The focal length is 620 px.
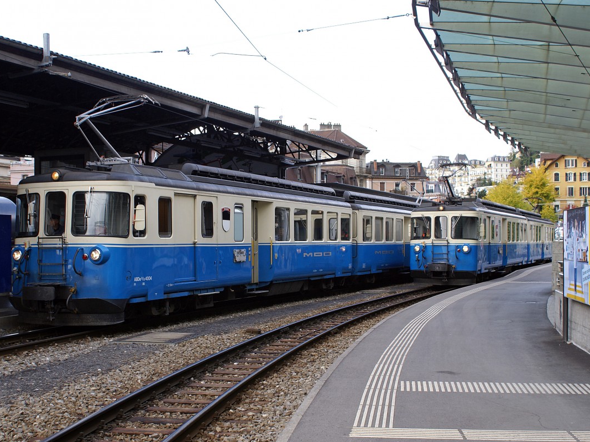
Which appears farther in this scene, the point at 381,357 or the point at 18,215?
the point at 18,215

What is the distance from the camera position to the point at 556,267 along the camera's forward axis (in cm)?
1296

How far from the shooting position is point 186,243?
491 inches

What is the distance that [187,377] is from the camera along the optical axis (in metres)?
7.80

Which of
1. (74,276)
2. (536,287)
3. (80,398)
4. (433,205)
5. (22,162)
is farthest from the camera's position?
(22,162)

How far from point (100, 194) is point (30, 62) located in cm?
421

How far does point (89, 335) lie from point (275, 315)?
4483mm

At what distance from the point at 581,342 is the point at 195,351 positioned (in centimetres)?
570

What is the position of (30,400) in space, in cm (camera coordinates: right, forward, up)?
(-292, 680, -198)

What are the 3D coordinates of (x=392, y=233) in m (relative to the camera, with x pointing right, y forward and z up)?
(3.78, 23.90, -0.48)

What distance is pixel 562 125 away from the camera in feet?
56.9

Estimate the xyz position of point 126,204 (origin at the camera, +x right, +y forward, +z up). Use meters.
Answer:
(-3.04, 11.10, 0.29)

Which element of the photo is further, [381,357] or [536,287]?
[536,287]

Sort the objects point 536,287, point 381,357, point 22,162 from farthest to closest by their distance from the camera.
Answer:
point 22,162, point 536,287, point 381,357

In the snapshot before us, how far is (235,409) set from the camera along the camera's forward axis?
6611 millimetres

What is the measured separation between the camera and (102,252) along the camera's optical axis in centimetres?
1073

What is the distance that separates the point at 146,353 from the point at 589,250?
6400 mm

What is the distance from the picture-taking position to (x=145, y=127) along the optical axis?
63.4 ft

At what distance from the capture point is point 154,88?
16497 millimetres

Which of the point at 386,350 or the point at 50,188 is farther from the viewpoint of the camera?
the point at 50,188

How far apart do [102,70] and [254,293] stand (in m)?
6.50

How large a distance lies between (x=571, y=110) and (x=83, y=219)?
459 inches

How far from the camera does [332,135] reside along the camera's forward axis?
216ft
